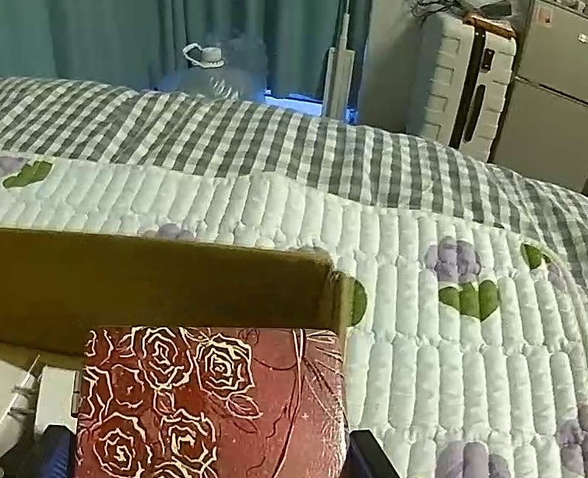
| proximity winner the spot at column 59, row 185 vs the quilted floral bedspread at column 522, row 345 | The quilted floral bedspread at column 522, row 345. |
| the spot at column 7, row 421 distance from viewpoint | 0.210 m. |
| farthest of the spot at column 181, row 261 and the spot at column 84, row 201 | The spot at column 84, row 201. |
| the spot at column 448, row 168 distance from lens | 0.435 m. |
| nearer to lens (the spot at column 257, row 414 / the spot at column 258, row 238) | The spot at column 257, row 414. |
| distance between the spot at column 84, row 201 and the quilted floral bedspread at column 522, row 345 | 0.335 m. |
